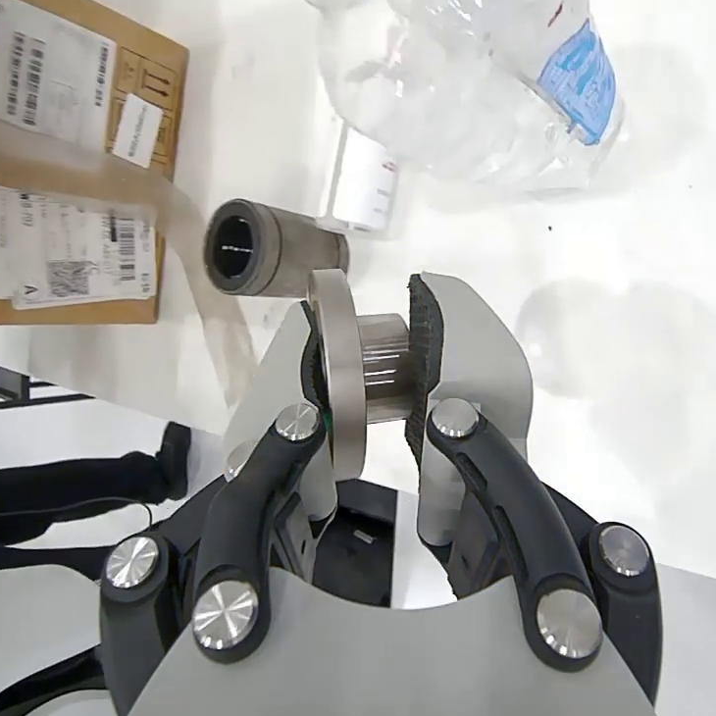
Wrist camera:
I'm about to grab the dark metal cylinder. How wide is it, in cm? 4.7
Tell me the actual length of the dark metal cylinder. (in cm) 8.0
Can you tell how far the dark metal cylinder is from the camera, in cm? 24.1
Q: distance between the small white bottle located at (360, 187) and the dark metal cylinder located at (267, 250), in cm? 5.9
